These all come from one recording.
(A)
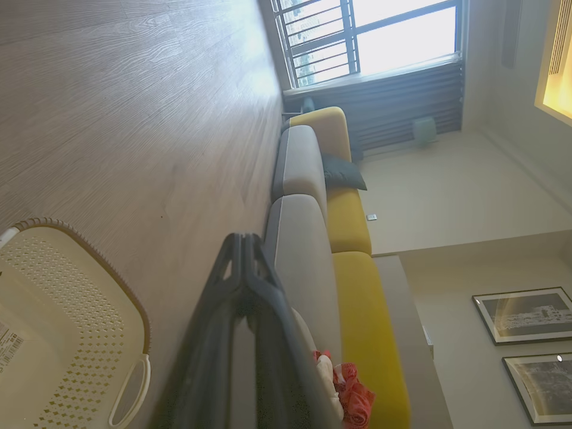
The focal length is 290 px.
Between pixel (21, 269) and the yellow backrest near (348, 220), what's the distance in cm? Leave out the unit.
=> 228
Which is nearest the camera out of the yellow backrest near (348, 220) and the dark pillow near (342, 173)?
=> yellow backrest
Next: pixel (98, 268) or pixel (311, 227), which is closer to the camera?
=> pixel (98, 268)
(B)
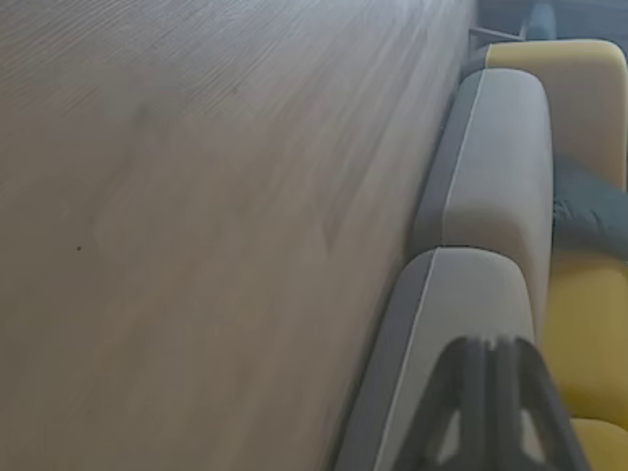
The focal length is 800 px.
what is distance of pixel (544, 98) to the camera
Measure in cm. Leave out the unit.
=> 283
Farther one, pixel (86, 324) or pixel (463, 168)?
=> pixel (463, 168)
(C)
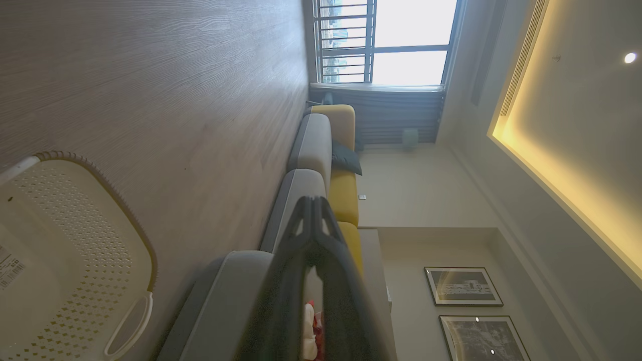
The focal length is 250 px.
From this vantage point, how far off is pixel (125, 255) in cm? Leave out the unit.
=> 43
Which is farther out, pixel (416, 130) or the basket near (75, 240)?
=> pixel (416, 130)
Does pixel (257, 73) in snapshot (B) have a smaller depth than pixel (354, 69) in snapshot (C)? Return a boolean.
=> true
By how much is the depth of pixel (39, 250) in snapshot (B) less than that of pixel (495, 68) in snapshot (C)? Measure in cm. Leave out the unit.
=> 240
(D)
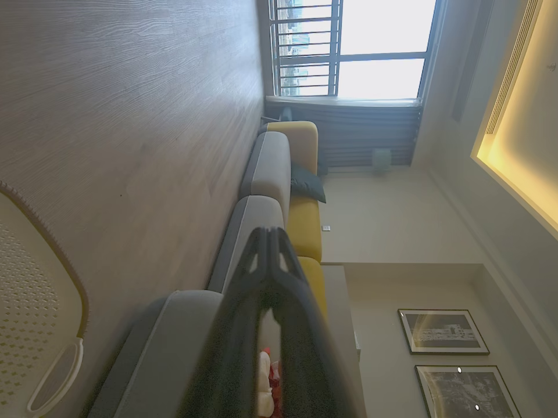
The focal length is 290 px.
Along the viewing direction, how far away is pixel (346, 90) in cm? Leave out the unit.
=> 405
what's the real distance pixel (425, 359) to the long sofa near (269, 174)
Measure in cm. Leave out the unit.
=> 180
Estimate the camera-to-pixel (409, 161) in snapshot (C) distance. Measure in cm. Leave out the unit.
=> 365
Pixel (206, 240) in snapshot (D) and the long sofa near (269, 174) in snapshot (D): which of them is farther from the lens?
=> long sofa near (269, 174) in snapshot (D)
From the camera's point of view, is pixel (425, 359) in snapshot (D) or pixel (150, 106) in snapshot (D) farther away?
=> pixel (425, 359) in snapshot (D)
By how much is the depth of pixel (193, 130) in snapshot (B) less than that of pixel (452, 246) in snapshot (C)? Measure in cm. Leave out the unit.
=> 149
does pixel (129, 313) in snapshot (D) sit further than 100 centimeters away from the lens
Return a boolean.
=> false
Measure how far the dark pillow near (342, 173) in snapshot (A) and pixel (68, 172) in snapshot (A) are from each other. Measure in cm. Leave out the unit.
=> 256
